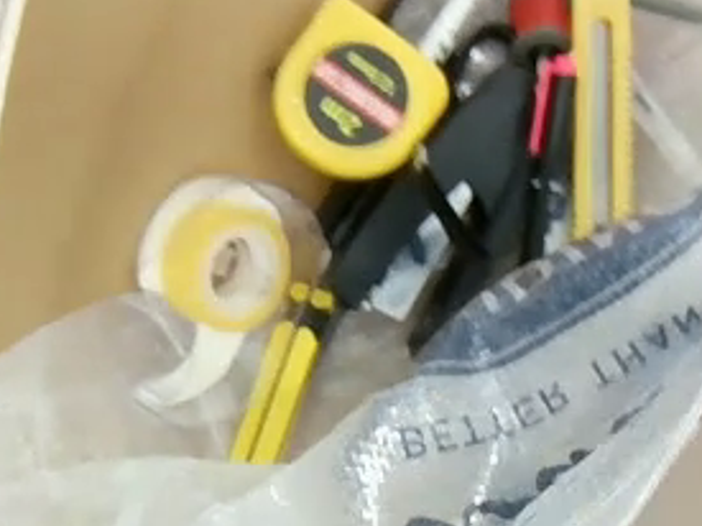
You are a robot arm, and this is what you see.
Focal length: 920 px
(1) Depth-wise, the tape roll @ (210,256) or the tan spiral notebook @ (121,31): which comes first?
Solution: The tan spiral notebook
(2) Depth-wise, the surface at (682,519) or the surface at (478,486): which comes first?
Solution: The surface at (478,486)
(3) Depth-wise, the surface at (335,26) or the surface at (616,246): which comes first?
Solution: The surface at (616,246)
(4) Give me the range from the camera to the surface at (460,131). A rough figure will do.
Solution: About 34cm
